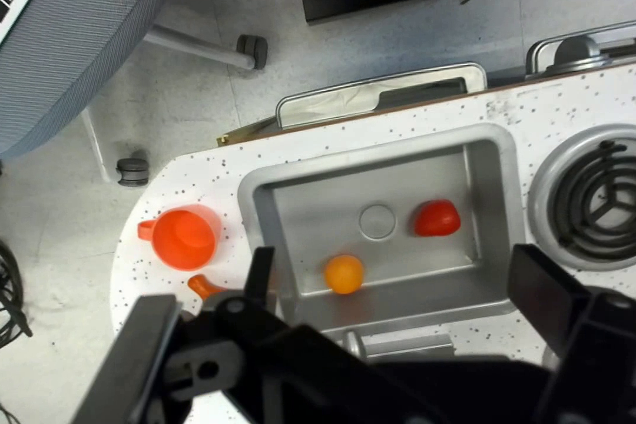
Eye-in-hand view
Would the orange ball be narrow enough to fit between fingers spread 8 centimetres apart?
Yes

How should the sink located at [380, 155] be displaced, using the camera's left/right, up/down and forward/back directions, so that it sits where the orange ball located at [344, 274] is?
2.7 centimetres to the left, 11.1 centimetres down, 7.6 centimetres forward

